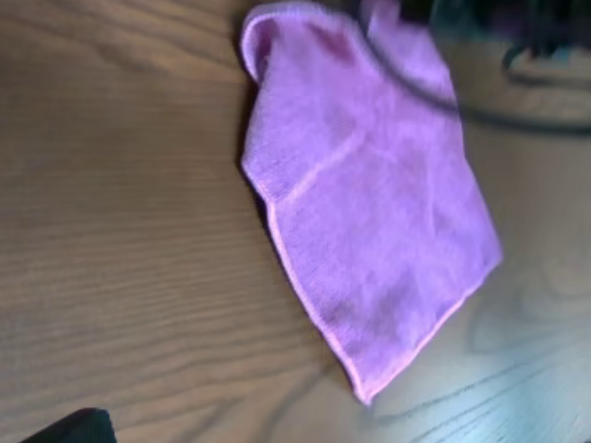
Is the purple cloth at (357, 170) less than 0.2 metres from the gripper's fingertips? No
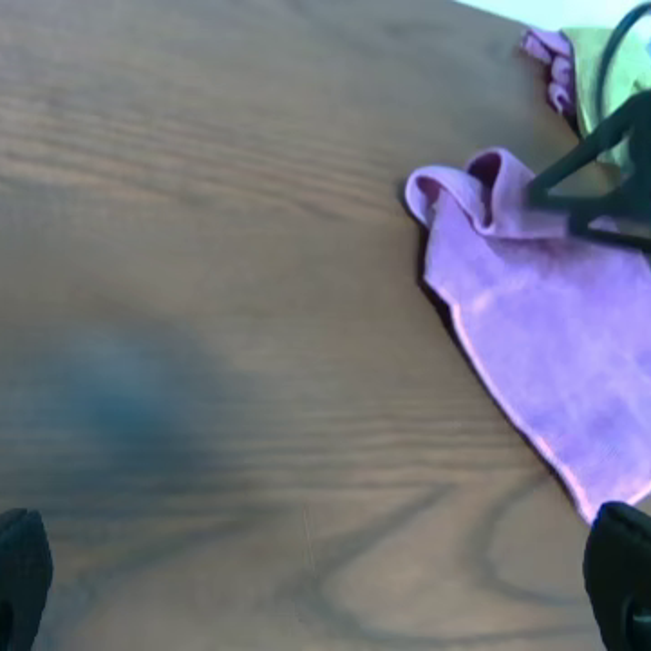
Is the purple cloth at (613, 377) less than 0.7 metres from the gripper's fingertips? Yes
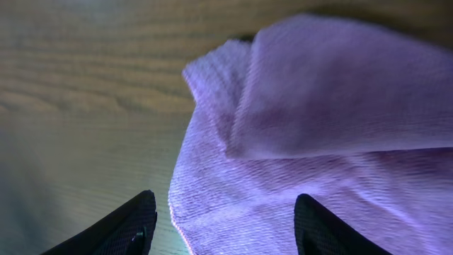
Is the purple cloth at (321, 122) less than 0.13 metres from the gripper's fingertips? Yes
